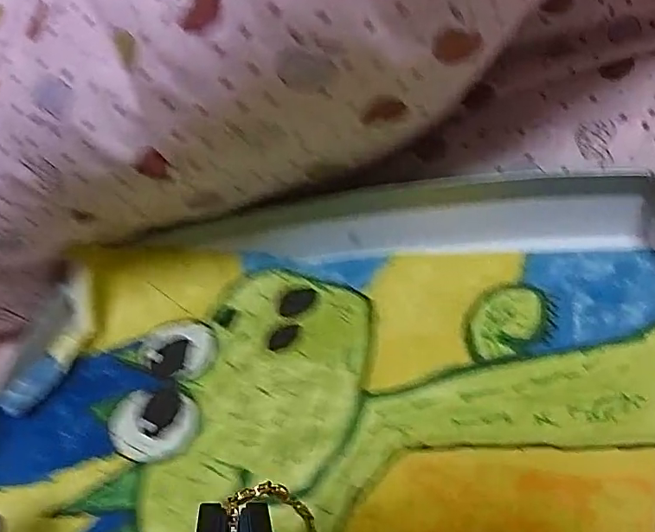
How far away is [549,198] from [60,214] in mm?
235

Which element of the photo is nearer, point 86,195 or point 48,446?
point 86,195

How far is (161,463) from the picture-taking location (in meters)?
0.224

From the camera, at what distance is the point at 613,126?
22.3cm

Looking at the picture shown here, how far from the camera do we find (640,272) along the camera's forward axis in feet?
0.645

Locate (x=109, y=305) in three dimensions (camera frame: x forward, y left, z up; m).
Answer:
(0.312, 0.135, -0.022)

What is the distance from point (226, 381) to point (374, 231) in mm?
104

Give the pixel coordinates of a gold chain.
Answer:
(275,492)

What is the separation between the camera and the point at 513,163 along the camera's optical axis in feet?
0.812

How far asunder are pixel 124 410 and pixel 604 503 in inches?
9.11

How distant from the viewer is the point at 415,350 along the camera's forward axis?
0.219m

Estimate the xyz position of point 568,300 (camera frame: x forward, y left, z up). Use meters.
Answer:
(0.207, -0.101, -0.010)

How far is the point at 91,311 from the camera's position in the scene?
0.304 m

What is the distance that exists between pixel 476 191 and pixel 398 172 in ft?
0.156

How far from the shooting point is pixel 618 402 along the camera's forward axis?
0.170 m

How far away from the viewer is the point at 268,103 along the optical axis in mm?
196

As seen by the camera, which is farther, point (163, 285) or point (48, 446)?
point (163, 285)

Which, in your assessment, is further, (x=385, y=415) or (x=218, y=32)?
(x=385, y=415)
